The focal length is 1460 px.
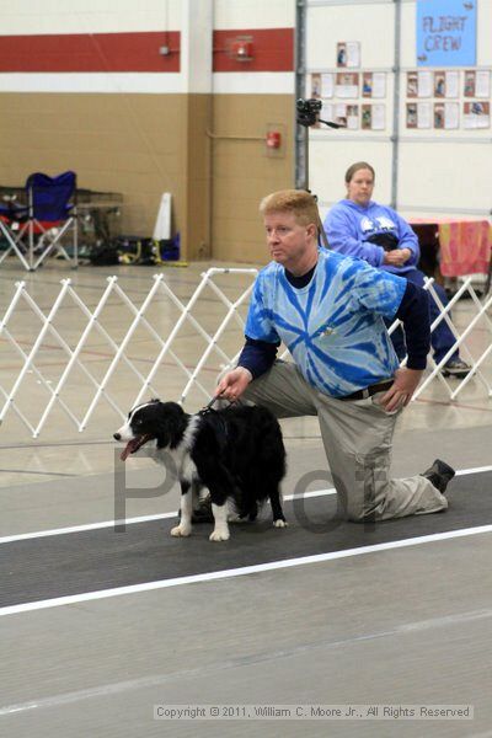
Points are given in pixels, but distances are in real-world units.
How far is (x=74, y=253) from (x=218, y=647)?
1191cm

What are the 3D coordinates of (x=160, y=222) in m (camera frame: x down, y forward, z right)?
(-1.62, 16.08, -0.94)

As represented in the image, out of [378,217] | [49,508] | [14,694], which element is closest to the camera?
[14,694]

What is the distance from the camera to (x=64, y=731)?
3344 millimetres

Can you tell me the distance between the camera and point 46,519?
5.34m

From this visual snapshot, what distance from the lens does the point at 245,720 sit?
341 cm

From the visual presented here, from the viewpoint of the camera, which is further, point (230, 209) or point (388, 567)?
point (230, 209)

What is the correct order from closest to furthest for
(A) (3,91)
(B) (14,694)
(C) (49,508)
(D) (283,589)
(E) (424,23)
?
(B) (14,694) < (D) (283,589) < (C) (49,508) < (E) (424,23) < (A) (3,91)

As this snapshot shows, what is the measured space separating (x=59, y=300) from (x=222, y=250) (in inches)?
334

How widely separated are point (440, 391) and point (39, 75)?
10.2 meters

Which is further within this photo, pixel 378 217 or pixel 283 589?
pixel 378 217

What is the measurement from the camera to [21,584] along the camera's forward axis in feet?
14.8

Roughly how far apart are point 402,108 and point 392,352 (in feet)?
31.5

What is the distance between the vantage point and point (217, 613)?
4219 millimetres

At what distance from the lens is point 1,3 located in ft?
57.3

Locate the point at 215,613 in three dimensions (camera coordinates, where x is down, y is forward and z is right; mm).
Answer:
(708, 4219, -87)

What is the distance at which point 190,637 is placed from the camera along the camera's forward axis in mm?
4000

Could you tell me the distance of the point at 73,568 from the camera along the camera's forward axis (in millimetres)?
4691

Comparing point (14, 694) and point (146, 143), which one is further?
point (146, 143)

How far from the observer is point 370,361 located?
5102mm

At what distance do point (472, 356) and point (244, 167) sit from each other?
21.4ft

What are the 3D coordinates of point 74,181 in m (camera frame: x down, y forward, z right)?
(-1.92, 14.90, -1.76)

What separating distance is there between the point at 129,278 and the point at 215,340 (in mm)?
6353
